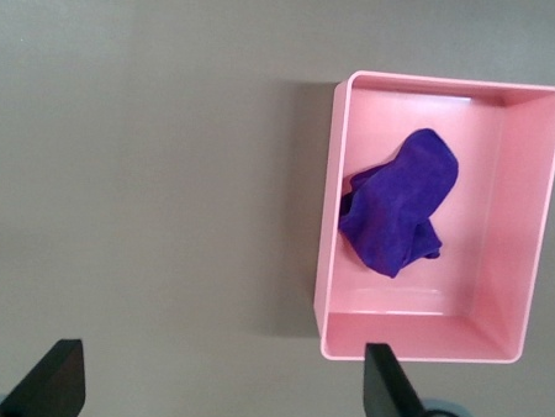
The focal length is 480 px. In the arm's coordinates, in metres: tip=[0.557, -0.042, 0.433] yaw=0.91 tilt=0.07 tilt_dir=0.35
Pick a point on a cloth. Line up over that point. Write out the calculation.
Cloth: pixel (400, 200)
Where the gripper would land: (227, 174)
Error right in the picture: about 0.206 m
Error up in the picture: about -0.031 m
Picture right, in the arm's axes = (cos(yaw), sin(yaw)) = (cos(0.91), sin(0.91)) = (0.614, 0.790)
Picture up, in the arm's axes = (-sin(yaw), cos(yaw)) = (-0.790, 0.614)
Move = error right * picture right + error up * picture up = 0.206 * (0.614, 0.790) + (-0.031) * (-0.790, 0.614) = (0.151, 0.144) m
Goal = tip + move = (0.557, -0.042) + (0.151, 0.144) = (0.708, 0.102) m
Length of the move = sqrt(0.151^2 + 0.144^2) = 0.209 m
Lined up to begin with (within 0.02 m)? 0.209 >= 0.02, so no
